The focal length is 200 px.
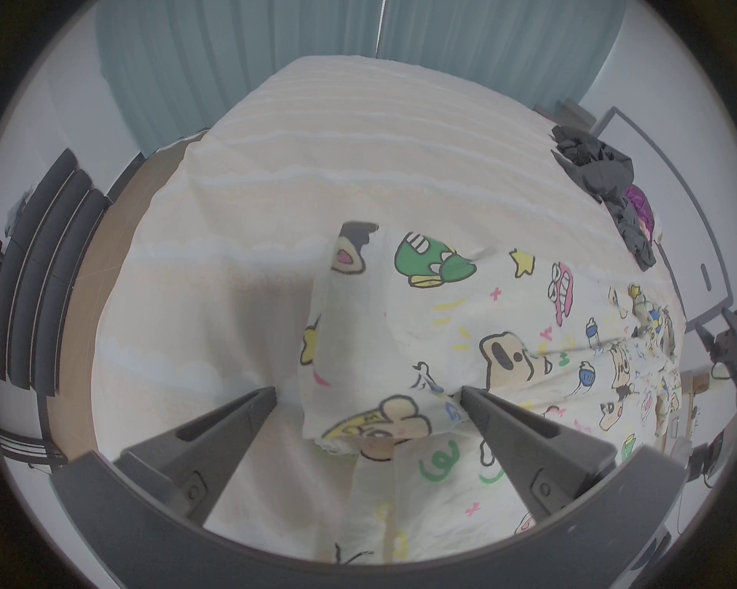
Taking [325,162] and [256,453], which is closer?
[256,453]

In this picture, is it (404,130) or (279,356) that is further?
(404,130)

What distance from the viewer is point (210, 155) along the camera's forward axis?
14.8 centimetres

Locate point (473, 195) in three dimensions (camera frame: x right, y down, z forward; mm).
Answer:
(94, -87, 152)

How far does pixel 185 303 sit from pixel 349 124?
0.235 metres

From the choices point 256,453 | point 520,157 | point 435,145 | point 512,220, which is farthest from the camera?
point 520,157

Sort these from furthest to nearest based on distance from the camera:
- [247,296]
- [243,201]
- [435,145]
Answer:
1. [435,145]
2. [243,201]
3. [247,296]

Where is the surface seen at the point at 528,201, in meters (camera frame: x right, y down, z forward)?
(0.174, -0.101, 0.166)

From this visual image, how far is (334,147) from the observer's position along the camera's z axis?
159mm

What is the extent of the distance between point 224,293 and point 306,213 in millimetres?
71

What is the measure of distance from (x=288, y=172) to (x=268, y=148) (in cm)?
5.6

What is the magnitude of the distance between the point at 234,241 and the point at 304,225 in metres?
0.046

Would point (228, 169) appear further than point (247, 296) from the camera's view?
Yes

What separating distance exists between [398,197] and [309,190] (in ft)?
0.215

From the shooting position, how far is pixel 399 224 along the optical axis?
0.126m

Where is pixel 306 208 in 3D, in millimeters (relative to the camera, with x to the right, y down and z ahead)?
(-41, -57, 124)

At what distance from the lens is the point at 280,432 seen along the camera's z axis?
0.072 meters

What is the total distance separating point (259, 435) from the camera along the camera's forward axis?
7.0cm

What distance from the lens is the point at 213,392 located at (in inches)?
2.94

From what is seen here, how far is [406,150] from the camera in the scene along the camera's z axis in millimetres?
168

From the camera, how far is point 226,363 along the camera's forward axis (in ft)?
0.267

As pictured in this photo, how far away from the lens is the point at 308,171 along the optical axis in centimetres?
14.0

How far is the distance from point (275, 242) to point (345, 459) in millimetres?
120
